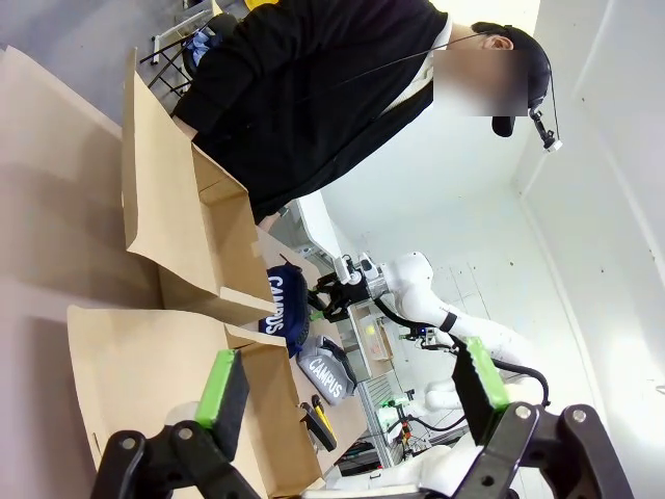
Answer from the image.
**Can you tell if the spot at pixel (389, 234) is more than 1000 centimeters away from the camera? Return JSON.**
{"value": false}

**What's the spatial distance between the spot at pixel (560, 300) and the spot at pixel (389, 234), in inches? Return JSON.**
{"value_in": 75.7}

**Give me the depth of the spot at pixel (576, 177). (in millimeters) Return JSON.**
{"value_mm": 2606}

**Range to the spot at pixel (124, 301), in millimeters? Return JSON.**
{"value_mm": 388}

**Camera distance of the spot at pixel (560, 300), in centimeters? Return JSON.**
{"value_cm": 319.7}

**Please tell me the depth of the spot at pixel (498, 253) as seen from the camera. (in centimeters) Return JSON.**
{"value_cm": 356.6}

